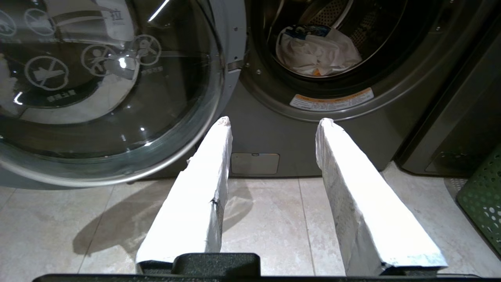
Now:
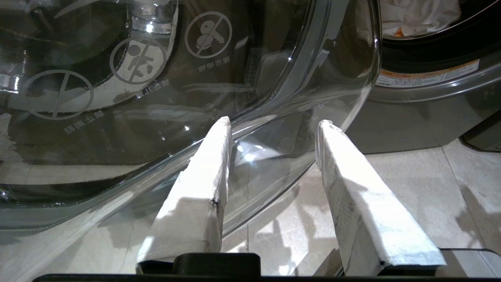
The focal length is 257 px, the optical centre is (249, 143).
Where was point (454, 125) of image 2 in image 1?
[381, 147]
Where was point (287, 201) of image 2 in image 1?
[240, 215]
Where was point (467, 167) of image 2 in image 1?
[404, 188]
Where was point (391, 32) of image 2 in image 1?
[309, 72]
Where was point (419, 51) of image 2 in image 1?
[330, 84]
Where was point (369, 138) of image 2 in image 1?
[309, 158]
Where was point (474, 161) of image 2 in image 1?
[410, 183]
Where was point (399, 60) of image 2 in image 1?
[313, 90]
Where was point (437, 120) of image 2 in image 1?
[361, 141]
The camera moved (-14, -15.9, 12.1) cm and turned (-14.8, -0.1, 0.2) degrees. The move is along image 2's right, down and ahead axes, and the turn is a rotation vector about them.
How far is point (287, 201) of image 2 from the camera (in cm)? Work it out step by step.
Match in image 1: (240, 215)
Lens distortion: small
Without the rotation = (240, 215) rotated by (14.8, 0.1, -0.2) degrees = (241, 147)
Shift in y = 147 - 201 = -54 px
Pixels from centre = 147 - 143 = 4 px
Depth = (focal length * move down - pixels from centre * move ahead) / shift = (257 * (-15.9) - 4 * 12.1) / (-54) = (-4086.3 - 48.4) / (-54) = -4134.7 / (-54) = 76.6 cm
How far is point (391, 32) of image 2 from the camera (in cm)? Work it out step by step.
Match in image 1: (309, 72)
Lens distortion: small
Without the rotation = (309, 72) rotated by (14.8, 0.1, -0.2) degrees = (316, -7)
Shift in x = 316 - 391 = -75 px
Pixels from centre = 316 - 249 = 67 px
Depth = (focal length * move right - pixels from centre * move ahead) / shift = (257 * (-14) - 67 * 12.1) / (-75) = (-3598 - 810.7) / (-75) = -4408.7 / (-75) = 58.8 cm
